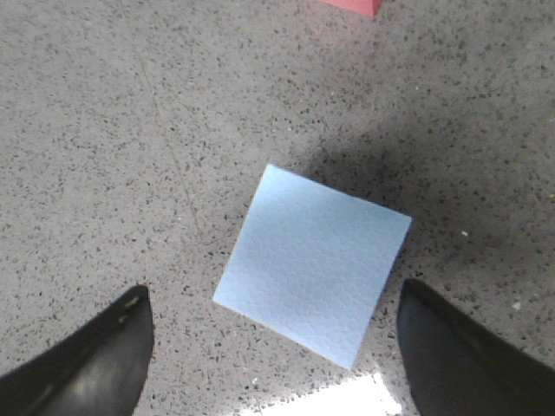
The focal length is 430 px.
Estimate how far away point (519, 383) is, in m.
0.07
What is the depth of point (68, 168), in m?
0.27
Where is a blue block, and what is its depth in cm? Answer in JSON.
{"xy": [310, 262], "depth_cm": 16.3}
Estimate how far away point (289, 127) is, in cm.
23.6
